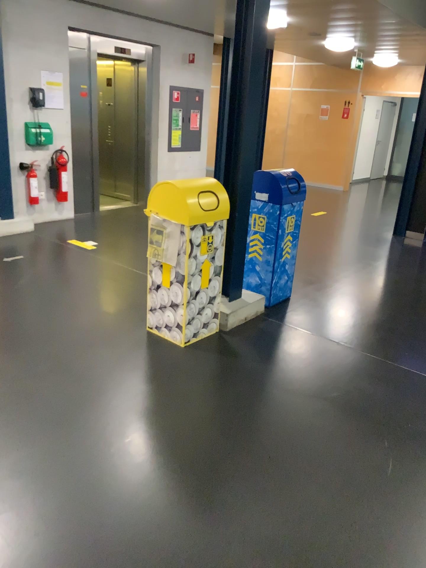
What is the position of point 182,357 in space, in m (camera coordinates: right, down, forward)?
(-0.19, 0.50, 3.01)

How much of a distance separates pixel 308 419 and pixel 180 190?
152 centimetres

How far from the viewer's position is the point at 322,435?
2.35 m

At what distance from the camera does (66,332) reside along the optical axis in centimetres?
319

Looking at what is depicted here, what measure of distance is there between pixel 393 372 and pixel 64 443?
6.50 feet

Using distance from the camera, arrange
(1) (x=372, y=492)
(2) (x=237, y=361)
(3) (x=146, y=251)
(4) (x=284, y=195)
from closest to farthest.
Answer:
(1) (x=372, y=492) → (2) (x=237, y=361) → (3) (x=146, y=251) → (4) (x=284, y=195)

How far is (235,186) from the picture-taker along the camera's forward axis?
337 cm

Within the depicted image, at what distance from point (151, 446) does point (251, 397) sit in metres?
0.67

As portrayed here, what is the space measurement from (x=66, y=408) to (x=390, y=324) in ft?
8.16

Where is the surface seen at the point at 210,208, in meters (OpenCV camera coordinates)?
(-0.01, -0.43, 2.94)

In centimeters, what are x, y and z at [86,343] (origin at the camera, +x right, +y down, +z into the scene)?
(-81, 43, 307)

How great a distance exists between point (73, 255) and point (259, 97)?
2.56 m

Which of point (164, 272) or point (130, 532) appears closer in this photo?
point (130, 532)

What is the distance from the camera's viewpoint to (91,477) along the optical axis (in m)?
1.98

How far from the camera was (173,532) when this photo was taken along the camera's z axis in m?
1.75

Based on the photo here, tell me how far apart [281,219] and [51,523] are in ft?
8.61

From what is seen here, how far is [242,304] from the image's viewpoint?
12.2 ft

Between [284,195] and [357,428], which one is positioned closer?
[357,428]

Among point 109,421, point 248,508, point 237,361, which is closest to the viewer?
point 248,508

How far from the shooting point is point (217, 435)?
230 cm

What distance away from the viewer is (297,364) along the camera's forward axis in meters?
3.00

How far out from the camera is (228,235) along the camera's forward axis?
3.43 metres

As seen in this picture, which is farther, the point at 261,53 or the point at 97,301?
the point at 97,301
